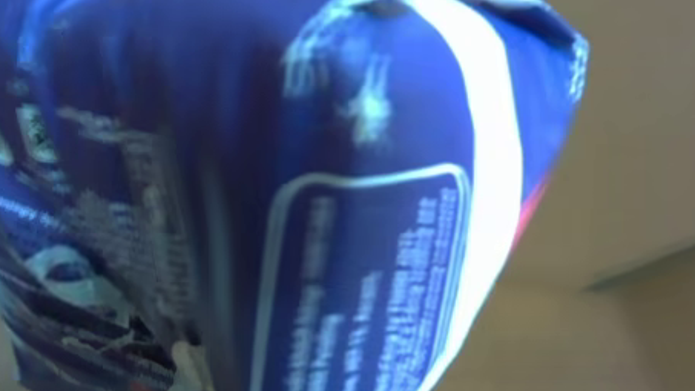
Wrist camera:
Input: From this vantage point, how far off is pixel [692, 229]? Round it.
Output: Roughly 61 centimeters.
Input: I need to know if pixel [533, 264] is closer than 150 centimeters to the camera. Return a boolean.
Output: True
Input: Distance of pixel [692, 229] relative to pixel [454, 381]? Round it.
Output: Roughly 35 centimeters.
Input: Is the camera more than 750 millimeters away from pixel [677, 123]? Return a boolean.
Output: False
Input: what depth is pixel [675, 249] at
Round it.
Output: Roughly 66 centimeters.
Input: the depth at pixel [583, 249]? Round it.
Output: Roughly 61 centimeters.
